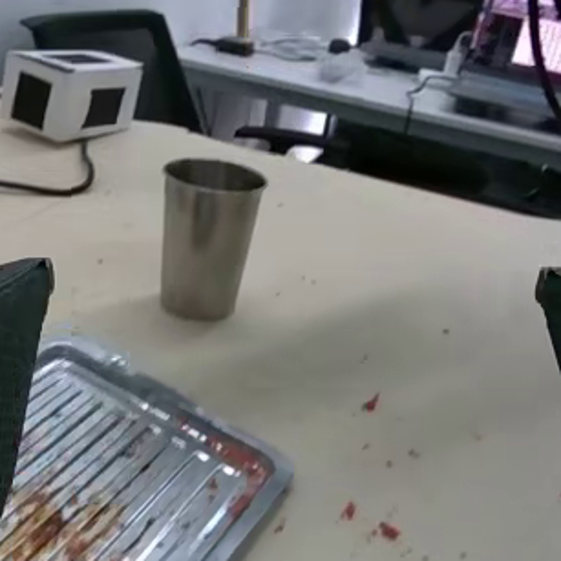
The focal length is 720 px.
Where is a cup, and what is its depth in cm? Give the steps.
Location: (207, 236)
Edge pixels: (210, 321), (215, 160)
Span in the image = sqrt((215 - 210)^2 + (321 - 160)^2) = 161 px
Real span ≈ 9.9 cm
Distance from the camera = focal length * real span / span in the image = 720 * 9.9 / 161 = 44.3 cm
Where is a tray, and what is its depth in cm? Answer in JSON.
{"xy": [137, 488], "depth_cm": 28.8}
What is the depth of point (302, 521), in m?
0.29
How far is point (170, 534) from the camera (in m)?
0.27
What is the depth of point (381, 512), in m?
0.29
